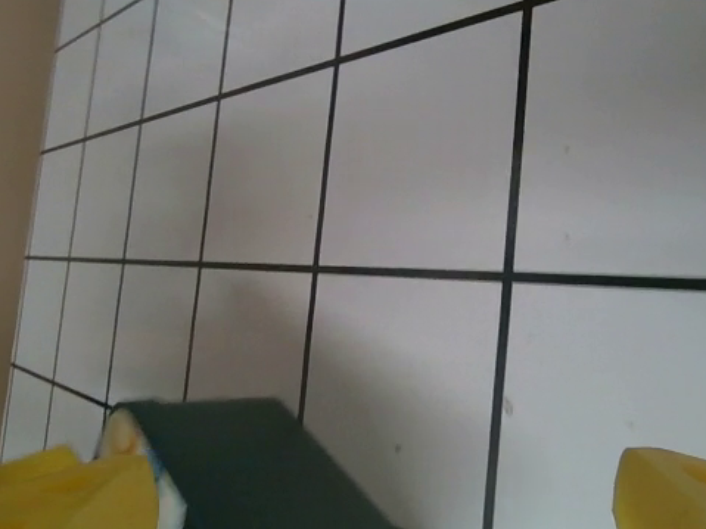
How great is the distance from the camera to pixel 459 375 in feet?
0.693

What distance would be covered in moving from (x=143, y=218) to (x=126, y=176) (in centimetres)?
4.9

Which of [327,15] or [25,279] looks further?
[25,279]

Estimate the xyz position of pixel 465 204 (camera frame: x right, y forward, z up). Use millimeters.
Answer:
(42, 218, 23)

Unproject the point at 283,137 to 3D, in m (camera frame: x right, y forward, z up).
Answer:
(-0.035, 0.300, 0.065)

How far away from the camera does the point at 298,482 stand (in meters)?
0.223

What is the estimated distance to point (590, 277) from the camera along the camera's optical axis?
0.182 meters

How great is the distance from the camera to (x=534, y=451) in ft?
0.616

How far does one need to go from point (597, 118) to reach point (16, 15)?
0.638 m

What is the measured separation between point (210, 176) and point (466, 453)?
0.726 feet

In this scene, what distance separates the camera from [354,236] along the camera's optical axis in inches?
10.09

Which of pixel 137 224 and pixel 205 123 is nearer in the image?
pixel 205 123

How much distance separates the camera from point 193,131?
364 millimetres

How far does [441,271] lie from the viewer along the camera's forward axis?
222 millimetres

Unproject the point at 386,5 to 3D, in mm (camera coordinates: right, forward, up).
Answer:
(15, 259, 116)

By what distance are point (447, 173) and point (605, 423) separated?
10.6 centimetres

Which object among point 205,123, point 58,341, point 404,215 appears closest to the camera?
point 404,215

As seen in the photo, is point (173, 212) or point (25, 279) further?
point (25, 279)

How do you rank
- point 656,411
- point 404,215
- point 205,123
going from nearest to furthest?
point 656,411 → point 404,215 → point 205,123

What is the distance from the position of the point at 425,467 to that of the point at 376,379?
0.040 metres

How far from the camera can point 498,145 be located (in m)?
0.211

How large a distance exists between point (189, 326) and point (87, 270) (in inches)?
6.25

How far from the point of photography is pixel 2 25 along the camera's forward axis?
1.971ft
